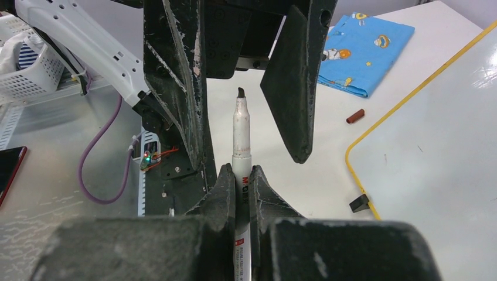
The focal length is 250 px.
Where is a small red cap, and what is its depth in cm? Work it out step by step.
Location: (354, 116)
Opposite edges: (347, 122), (364, 111)
Apparent size = sqrt((364 - 347)^2 + (122 - 111)^2) = 20 px
Physical size ≈ 4.2 cm
Depth = focal length * physical size / apparent size = 250 * 4.2 / 20 = 52.5 cm
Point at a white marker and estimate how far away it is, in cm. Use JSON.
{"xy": [241, 129], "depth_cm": 12.3}
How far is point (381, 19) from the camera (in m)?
0.681
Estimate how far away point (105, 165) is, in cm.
53.6
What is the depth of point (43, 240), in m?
0.453
